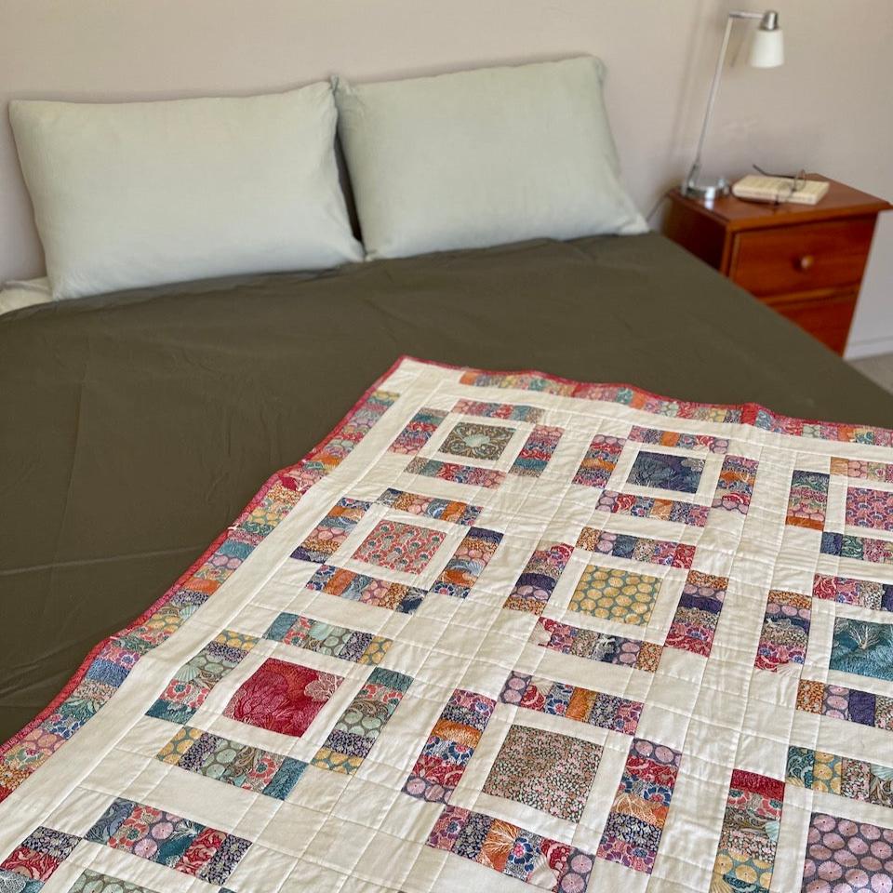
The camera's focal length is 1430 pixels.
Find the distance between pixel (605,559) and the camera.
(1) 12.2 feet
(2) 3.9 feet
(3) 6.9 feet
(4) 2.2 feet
3
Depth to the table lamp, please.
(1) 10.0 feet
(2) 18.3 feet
1
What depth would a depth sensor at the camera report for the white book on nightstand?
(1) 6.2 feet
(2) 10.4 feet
2
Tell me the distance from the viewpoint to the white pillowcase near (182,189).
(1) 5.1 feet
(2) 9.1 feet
2
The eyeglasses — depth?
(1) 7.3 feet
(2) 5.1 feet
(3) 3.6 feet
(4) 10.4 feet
4
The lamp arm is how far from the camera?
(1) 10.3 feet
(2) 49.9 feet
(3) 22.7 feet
1
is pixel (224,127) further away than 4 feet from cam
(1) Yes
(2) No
1
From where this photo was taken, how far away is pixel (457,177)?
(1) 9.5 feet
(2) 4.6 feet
1
